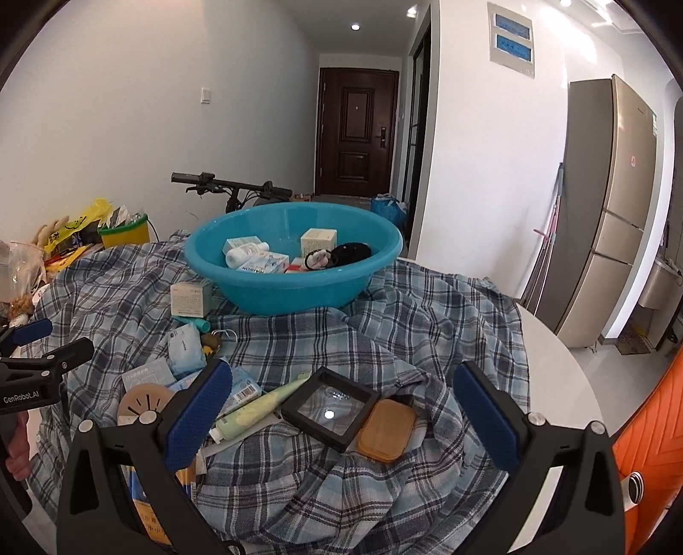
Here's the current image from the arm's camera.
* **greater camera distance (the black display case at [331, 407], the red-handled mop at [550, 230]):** red-handled mop
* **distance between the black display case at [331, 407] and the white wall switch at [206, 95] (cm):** 158.9
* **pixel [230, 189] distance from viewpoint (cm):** 82.5
